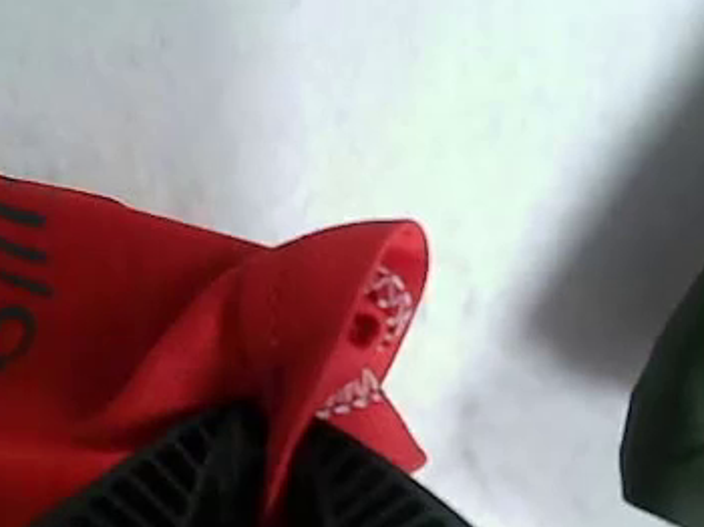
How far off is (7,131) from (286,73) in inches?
2.44

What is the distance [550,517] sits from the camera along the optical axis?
0.217 meters

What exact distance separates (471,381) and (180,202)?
0.254ft

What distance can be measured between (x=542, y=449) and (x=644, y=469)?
1.53 inches

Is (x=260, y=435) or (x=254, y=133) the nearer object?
(x=260, y=435)

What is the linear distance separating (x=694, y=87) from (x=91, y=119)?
12.9cm

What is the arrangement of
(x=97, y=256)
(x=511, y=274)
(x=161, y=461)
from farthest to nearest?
(x=511, y=274), (x=97, y=256), (x=161, y=461)

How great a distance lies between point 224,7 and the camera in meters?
0.194

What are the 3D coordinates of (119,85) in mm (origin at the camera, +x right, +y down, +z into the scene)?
(-50, -38, 195)

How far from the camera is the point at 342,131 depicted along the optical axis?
0.199m

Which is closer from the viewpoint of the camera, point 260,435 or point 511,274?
point 260,435

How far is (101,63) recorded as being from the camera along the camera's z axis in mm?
194

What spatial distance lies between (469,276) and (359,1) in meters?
0.064

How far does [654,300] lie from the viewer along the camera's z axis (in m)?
0.210

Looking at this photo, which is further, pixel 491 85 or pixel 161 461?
pixel 491 85

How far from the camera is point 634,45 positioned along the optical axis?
0.201 metres

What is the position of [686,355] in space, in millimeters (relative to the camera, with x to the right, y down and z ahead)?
(62, 17, 175)

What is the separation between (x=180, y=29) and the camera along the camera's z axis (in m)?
0.194

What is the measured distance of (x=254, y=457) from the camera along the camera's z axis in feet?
0.423

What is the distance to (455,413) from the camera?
212 millimetres

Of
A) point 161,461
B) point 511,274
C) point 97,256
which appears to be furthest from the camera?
point 511,274

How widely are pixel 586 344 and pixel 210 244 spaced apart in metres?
0.093

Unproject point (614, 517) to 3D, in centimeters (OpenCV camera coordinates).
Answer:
(6.1, 6.0, 21.8)
